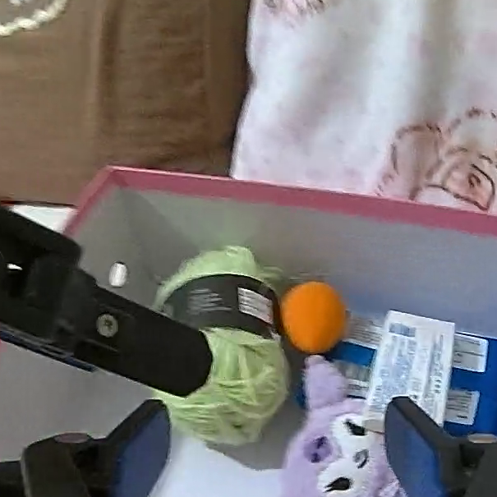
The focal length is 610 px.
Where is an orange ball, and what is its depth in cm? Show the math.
Pixel: (315, 313)
Edge pixels: (305, 282), (323, 353)
Span in the image = sqrt((323 - 305)^2 + (353 - 282)^2) = 73 px
Physical span: about 4.4 cm
Distance from the camera = focal length * physical span / span in the image = 610 * 4.4 / 73 = 36.8 cm
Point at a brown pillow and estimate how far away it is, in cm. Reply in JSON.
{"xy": [80, 34], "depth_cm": 43.6}
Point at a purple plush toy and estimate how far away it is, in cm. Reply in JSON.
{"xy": [334, 484], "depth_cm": 29.7}
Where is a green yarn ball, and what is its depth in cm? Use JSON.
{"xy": [236, 364], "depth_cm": 31.6}
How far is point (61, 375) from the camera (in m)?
0.358
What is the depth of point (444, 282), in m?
0.355
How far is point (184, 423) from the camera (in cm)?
31.9
